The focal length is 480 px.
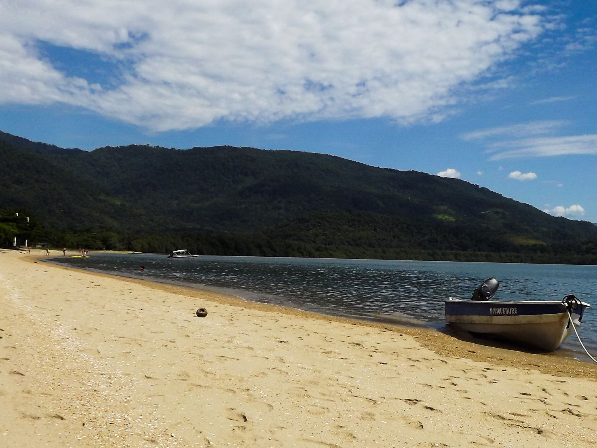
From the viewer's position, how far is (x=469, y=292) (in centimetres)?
3862

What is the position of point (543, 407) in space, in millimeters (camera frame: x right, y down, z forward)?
(3899, 2949, 7070)

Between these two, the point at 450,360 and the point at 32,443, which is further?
the point at 450,360

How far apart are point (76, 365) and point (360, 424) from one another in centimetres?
458

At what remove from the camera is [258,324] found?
1479 centimetres

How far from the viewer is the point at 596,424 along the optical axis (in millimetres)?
6286

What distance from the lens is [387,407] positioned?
21.6ft

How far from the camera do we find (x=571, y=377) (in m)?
10.2

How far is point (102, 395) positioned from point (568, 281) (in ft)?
217

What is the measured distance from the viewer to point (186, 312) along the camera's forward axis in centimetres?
1650

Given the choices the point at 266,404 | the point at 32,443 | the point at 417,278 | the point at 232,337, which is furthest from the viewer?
the point at 417,278

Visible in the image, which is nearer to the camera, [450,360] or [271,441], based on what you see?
[271,441]

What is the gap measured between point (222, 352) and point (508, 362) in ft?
25.4

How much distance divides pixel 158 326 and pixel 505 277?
66972 mm

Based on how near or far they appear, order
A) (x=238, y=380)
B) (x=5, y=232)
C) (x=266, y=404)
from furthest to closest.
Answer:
(x=5, y=232) > (x=238, y=380) > (x=266, y=404)

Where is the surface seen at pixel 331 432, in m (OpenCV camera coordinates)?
(0.41, 2.39, 5.48)

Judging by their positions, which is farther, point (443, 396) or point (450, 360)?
point (450, 360)

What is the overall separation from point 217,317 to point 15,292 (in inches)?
305

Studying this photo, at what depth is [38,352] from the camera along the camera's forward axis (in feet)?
28.0

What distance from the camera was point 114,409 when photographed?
594 centimetres

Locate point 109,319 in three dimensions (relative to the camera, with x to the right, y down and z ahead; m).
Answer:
(-4.67, 2.46, 13.23)

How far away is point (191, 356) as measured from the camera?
9.14 metres

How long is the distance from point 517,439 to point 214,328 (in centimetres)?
898
